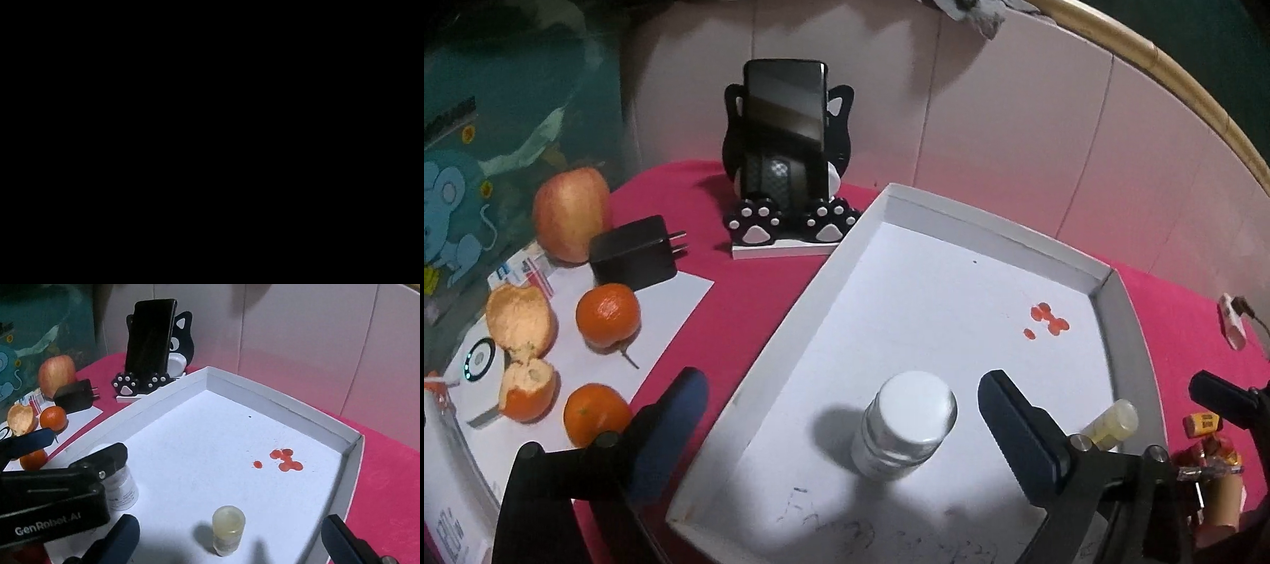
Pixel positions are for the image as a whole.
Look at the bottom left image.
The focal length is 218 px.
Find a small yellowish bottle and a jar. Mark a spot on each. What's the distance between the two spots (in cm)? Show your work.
Small yellowish bottle: at (228, 529), depth ≈ 12.4 cm
Jar: at (122, 487), depth ≈ 17.3 cm
Offset in the image plane ≈ 9.4 cm
Depth offset = 17.3 − 12.4 = 4.9 cm
Total distance = √(offset in the image plane² + depth offset²) = √(9.4² + 4.9²) = 10.6 cm
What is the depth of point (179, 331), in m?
0.31
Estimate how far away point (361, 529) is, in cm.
18.7
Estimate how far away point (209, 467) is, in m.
0.23
